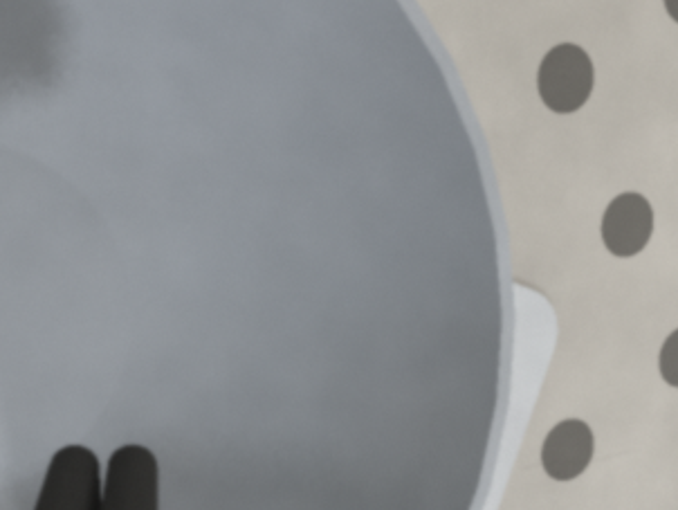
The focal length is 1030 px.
### distance camera the spot at pixel (198, 153)
Measure in centimeters.
22.2cm

### Work out how far the spot at pixel (169, 174) is from the camera's viewpoint. Measure in centimeters.
22.5cm

### Going by depth from the camera, is the spot at pixel (203, 5) the nearer one relative to the spot at pixel (180, 468)?
yes

### Can you tell how far the spot at pixel (582, 192) is from the camera (centimeters)?
29.3cm

### Guess how far the spot at pixel (200, 189) is from the lens. Measure in centimeters.
22.6cm

